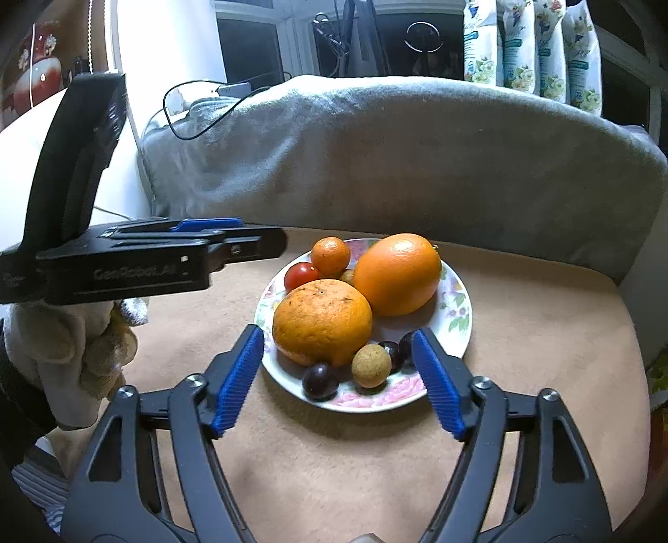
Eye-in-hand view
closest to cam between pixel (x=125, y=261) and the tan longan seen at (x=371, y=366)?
Pixel (x=125, y=261).
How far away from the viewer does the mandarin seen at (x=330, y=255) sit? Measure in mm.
230 mm.
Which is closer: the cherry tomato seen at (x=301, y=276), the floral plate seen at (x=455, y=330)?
The floral plate.
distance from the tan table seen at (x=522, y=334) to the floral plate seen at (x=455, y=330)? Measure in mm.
76 mm.
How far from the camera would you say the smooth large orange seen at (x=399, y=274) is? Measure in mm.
184 mm.
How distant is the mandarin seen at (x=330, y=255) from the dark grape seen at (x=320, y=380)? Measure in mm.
116 mm.
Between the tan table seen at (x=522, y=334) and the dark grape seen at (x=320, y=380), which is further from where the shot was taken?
The tan table.
